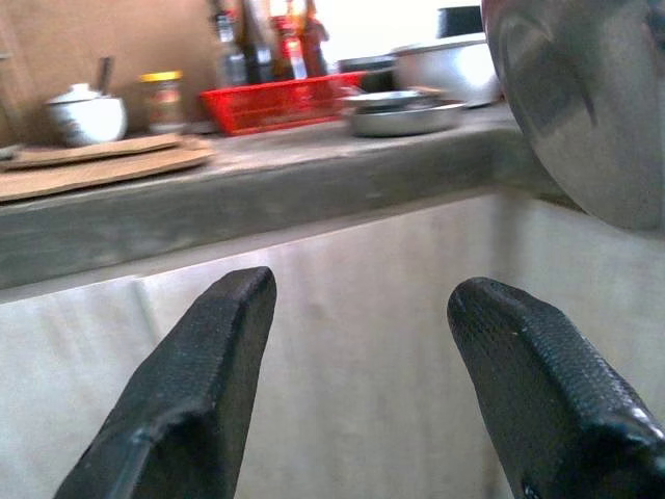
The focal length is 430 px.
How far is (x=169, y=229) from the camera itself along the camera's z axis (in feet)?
1.477

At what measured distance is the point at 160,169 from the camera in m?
0.458

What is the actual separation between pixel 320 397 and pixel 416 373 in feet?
0.497

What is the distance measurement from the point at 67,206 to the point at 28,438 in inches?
11.19

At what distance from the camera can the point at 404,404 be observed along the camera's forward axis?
659 millimetres

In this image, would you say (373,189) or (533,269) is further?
(533,269)

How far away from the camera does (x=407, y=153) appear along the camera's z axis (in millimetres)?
512

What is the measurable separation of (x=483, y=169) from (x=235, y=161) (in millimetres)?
321

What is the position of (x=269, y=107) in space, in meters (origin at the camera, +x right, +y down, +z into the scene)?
(-0.120, -0.258, 0.773)

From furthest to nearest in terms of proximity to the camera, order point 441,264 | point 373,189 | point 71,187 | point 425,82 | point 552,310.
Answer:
point 425,82 → point 441,264 → point 373,189 → point 71,187 → point 552,310

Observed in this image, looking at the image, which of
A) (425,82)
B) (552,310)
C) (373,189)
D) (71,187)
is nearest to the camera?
(552,310)

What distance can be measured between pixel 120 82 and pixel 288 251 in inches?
24.75

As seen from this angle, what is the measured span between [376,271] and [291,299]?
117mm

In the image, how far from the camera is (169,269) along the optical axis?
465 millimetres

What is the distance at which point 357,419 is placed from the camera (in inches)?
25.05

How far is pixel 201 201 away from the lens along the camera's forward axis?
0.451m

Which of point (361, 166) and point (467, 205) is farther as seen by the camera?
point (467, 205)

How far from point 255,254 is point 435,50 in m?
0.497

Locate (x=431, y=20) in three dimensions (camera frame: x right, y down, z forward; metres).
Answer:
(0.236, -0.559, 1.032)

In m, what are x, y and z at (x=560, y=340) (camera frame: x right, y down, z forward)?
(0.036, 0.015, 0.067)

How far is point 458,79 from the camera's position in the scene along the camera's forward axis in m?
0.746

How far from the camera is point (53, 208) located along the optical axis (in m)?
0.408

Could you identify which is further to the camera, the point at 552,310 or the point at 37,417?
the point at 37,417
